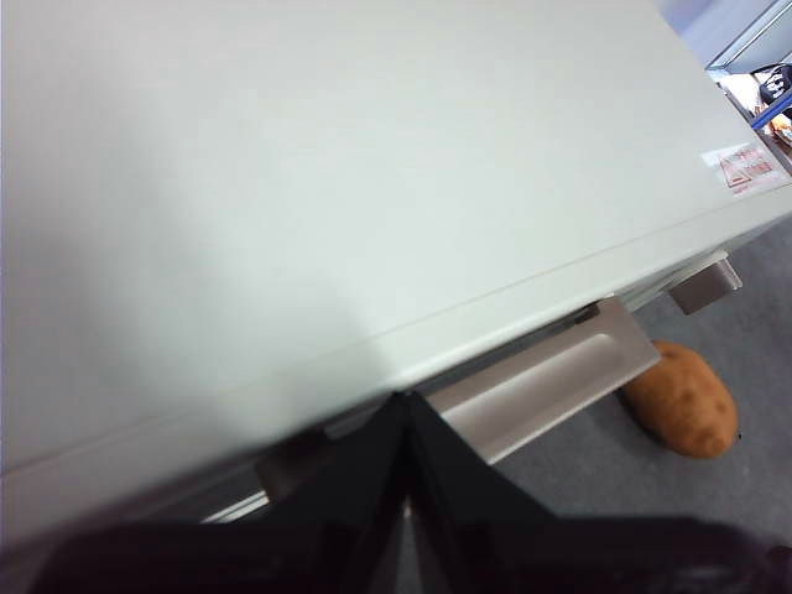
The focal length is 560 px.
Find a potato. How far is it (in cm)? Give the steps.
Location: (677, 399)
Edge pixels: (656, 435), (712, 370)
Size in pixels = √((712 − 656)² + (435 − 370)²) = 86 px
Actual size ≈ 6.2 cm
Distance from the camera = focal length × actual size / size in pixels = 560 × 6.2 / 86 = 40.4 cm
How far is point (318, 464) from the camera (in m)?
0.122
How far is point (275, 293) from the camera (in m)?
0.125
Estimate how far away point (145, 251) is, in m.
0.118
